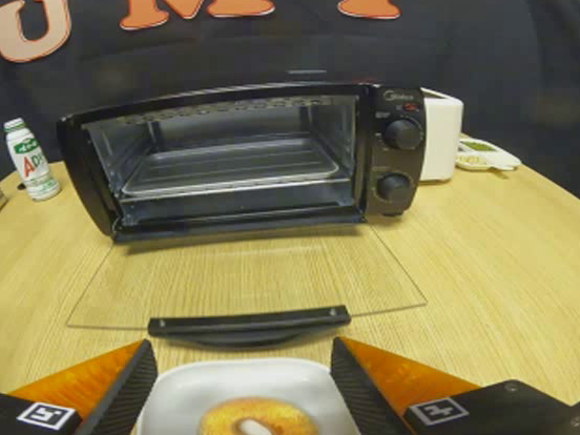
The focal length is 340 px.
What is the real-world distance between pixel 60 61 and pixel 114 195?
83.3 cm

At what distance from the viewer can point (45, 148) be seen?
36.48 inches

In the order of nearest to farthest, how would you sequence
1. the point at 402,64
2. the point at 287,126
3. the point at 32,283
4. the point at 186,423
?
1. the point at 186,423
2. the point at 32,283
3. the point at 287,126
4. the point at 402,64

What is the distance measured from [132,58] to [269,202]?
786 mm

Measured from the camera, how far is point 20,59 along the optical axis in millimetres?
730

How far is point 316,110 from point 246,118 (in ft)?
0.379

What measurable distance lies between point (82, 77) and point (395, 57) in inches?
36.94

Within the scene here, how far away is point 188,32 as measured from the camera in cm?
79.5

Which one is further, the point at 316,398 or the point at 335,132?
the point at 335,132

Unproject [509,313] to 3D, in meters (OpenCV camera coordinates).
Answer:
(0.209, 0.098, 0.261)

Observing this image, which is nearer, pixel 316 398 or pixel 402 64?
pixel 316 398

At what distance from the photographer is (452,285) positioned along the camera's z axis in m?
0.304

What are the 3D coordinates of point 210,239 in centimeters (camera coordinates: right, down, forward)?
(-9.3, 2.9, 39.6)

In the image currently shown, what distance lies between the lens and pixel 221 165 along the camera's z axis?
0.425 metres

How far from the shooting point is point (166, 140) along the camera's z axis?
1.698ft

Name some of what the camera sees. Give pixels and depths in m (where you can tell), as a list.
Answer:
- white bottle [32, 160]: 0.508 m
- white appliance [442, 136]: 0.461 m
- wooden table [508, 256]: 0.340 m
- black door handle [248, 323]: 0.231 m
- golden ring-shaped pastry [257, 432]
- black toaster oven [245, 151]: 0.469 m

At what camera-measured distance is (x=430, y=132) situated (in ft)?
1.501

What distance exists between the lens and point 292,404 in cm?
19.6
